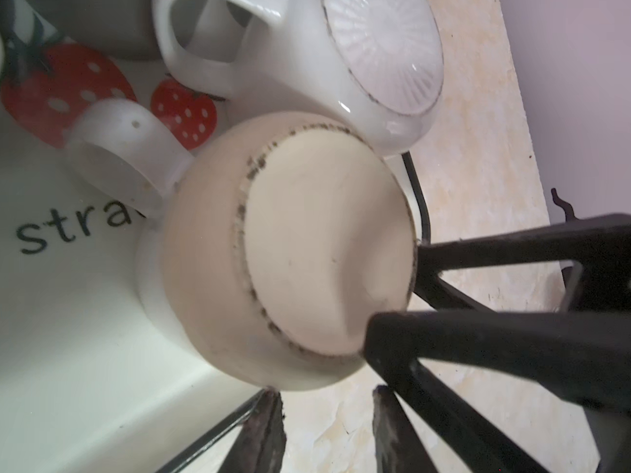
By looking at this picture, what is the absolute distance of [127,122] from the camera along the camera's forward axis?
102 mm

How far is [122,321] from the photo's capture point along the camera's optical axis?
0.474ft

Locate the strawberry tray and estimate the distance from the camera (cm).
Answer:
[55, 324], 13.2 cm

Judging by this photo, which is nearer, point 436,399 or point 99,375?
point 436,399

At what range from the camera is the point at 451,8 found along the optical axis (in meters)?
0.349

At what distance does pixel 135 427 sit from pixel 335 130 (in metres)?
0.142

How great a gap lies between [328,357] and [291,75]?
0.297 ft

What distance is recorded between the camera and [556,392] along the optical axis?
0.217 ft

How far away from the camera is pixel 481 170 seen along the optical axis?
349mm

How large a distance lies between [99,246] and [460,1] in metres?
0.430

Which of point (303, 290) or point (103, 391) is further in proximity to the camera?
point (103, 391)

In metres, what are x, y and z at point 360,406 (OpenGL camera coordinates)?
(0.031, -0.105, -0.219)

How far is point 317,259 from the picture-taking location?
9.3 cm

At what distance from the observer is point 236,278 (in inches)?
3.14

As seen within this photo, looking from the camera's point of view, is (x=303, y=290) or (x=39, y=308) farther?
(x=39, y=308)

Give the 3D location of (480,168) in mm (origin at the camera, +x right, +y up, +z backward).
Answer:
(181, 70, -348)

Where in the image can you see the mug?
(322, 249)

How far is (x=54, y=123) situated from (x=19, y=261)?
0.176ft

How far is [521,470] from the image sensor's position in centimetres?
7.8
